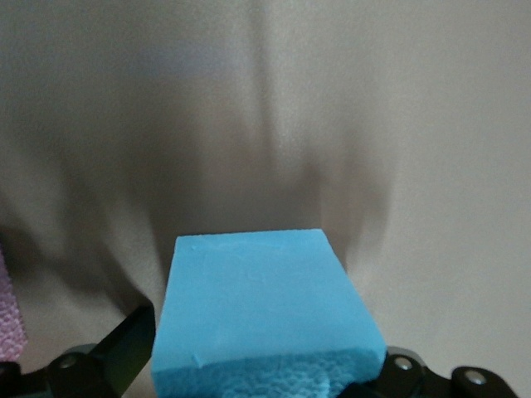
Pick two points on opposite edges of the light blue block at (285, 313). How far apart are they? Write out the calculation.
Real size ~ 6.0 cm
Edge pixels: (162, 313), (368, 313)
Size in pixels = 368 - 162 = 206 px
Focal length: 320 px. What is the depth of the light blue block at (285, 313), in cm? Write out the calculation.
Depth = focal length * real size / size in pixels = 320 * 6.0 / 206 = 9.3 cm
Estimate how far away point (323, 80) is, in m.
0.11
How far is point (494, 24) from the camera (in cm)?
10.8
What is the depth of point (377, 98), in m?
0.11
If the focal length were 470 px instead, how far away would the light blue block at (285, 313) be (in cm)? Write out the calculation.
Depth = focal length * real size / size in pixels = 470 * 6.0 / 206 = 13.7 cm
